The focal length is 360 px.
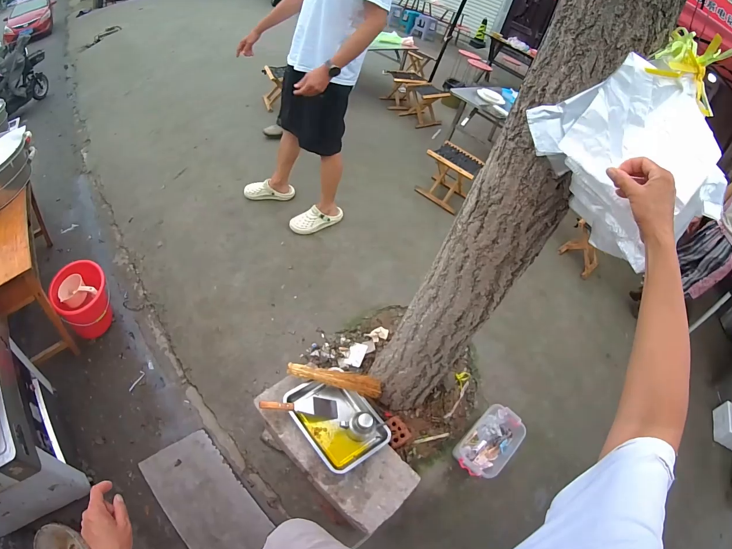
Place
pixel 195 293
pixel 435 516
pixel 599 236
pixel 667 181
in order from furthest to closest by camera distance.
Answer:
pixel 195 293 > pixel 435 516 > pixel 599 236 > pixel 667 181

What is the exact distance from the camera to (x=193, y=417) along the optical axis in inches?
52.26

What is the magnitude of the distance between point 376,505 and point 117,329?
4.755 ft

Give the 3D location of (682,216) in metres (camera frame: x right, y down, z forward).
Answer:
(0.441, -0.080, 0.350)

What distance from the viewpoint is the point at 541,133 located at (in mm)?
494

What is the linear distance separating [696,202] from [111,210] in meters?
2.695

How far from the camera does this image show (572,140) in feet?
1.404

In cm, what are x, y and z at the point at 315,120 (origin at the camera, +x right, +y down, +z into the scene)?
(-21.2, -64.2, 139.8)

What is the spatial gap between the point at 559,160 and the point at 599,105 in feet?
0.565

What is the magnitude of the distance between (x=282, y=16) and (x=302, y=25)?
19.2 centimetres

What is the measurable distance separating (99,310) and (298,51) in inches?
56.86

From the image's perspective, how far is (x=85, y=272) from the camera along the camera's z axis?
1.325m

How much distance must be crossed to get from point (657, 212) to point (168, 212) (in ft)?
7.604

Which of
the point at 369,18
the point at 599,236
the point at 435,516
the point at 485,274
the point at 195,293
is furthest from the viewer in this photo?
the point at 195,293

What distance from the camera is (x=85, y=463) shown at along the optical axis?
999mm

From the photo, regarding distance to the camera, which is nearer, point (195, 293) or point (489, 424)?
point (489, 424)

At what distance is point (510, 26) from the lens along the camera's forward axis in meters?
5.084

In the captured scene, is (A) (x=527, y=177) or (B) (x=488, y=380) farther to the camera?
(B) (x=488, y=380)

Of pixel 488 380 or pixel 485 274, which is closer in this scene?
pixel 485 274

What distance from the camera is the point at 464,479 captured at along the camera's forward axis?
4.190 feet

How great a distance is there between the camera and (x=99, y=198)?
1.984 m

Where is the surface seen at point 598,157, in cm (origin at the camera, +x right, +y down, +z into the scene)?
(34.3, -17.3, 43.0)

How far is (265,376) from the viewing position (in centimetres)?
145.4
